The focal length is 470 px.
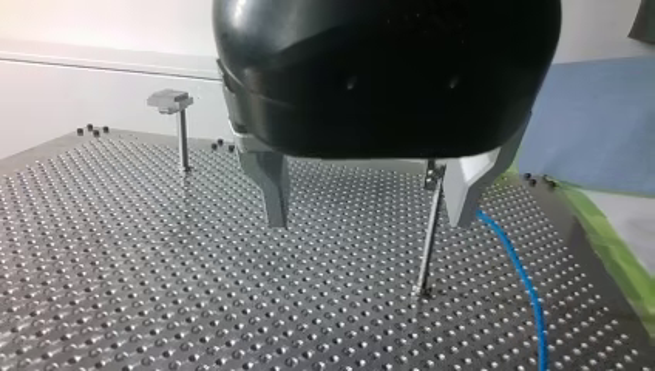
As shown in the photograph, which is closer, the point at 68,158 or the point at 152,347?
the point at 152,347

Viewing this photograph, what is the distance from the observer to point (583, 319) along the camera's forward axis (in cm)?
42.2

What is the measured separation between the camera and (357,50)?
75 mm

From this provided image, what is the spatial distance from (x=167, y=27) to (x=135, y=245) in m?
1.147

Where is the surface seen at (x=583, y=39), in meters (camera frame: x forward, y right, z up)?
(1.275, 0.677, 0.435)

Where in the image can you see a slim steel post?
[427, 238]

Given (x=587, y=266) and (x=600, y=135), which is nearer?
(x=587, y=266)

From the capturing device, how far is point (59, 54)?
133.0 cm

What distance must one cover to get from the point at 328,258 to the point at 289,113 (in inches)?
16.12

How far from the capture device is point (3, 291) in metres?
0.396

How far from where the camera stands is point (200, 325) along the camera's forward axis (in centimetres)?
37.6

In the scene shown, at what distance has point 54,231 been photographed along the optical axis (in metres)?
0.498

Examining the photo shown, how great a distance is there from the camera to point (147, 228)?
519 mm

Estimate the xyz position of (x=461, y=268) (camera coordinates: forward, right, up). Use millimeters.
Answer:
(488, 133, -71)

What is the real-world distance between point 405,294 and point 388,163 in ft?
1.279

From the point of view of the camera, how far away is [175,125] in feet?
4.319

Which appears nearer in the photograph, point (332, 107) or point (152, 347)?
point (332, 107)

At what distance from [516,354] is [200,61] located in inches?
49.48
